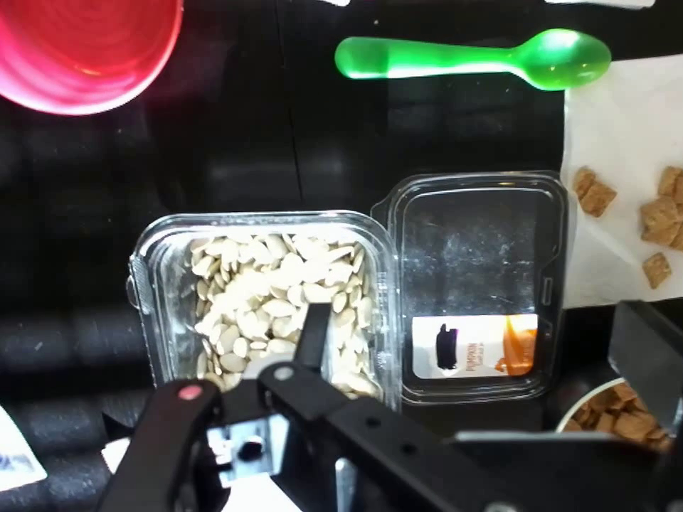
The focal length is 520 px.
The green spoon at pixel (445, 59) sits 30 cm from the camera.
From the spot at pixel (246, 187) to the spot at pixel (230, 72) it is 7 cm.
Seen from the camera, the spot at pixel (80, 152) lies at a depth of 33 cm.
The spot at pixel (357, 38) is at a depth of 30 cm.
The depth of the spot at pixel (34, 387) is 39 cm.
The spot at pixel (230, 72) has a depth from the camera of 31 cm.
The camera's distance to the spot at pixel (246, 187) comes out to 34 cm.
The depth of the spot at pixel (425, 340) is 37 cm.
